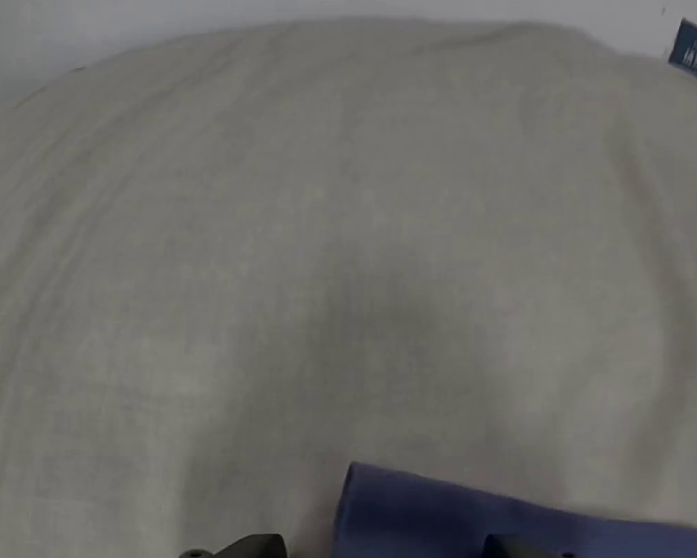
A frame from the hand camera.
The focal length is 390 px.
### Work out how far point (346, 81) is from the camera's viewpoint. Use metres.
0.297

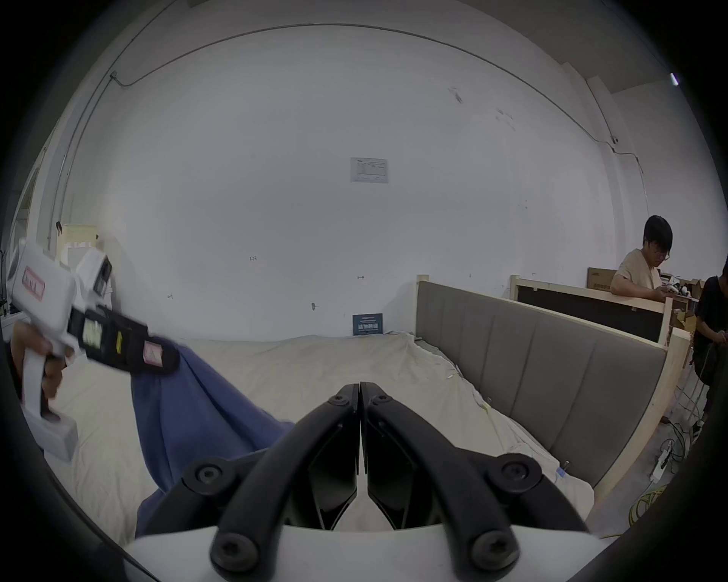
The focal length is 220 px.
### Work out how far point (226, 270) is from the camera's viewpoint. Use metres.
1.072

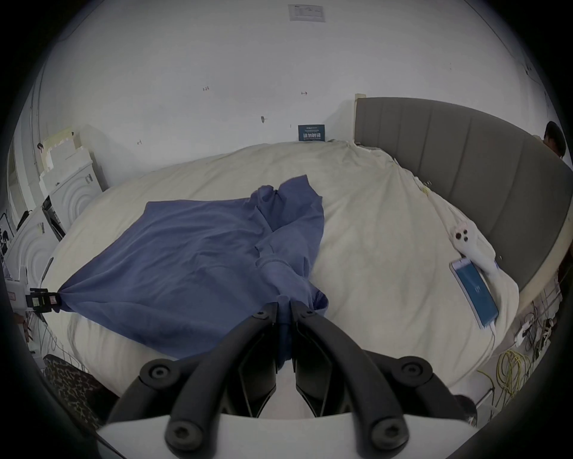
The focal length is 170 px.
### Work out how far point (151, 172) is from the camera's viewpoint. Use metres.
0.922

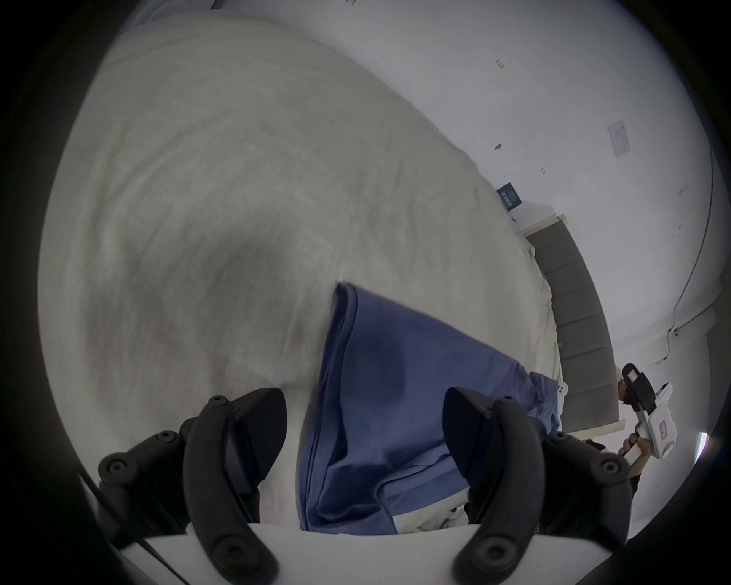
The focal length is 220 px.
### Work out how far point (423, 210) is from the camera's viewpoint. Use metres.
0.265

